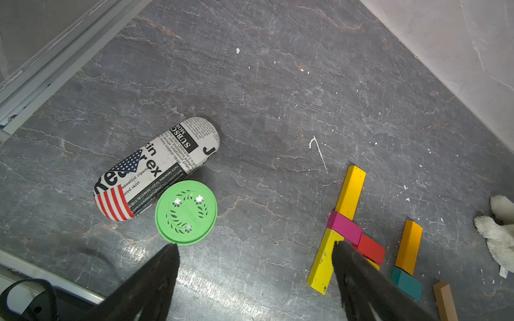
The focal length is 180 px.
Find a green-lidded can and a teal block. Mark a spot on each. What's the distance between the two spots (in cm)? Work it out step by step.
Green-lidded can: at (186, 210), depth: about 20.8 cm
Teal block: at (404, 281), depth: about 32.5 cm
Difference across the image: about 38.3 cm
Depth difference = 32.5 - 20.8 = 11.7 cm
Distance = sqrt(difference across the image^2 + depth difference^2) = sqrt(38.3^2 + 11.7^2) = 40.0 cm
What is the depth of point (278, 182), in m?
0.301
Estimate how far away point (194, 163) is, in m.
0.232
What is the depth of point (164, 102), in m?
0.269
